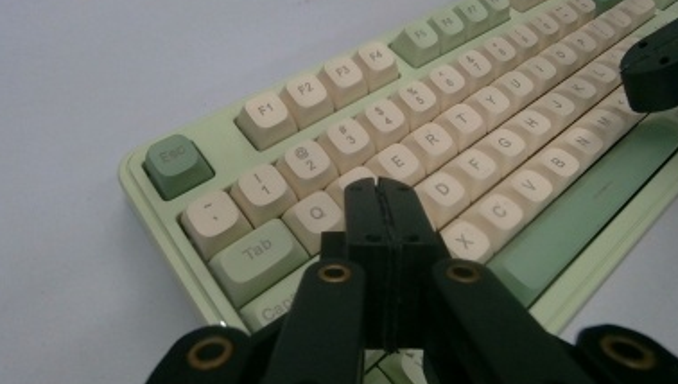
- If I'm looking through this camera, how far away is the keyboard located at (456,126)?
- about 15.9 centimeters
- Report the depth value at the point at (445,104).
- about 16.9 centimeters
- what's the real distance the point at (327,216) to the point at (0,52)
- about 22.3 centimeters
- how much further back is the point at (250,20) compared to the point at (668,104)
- about 10.5 centimeters
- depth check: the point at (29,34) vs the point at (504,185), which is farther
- the point at (29,34)
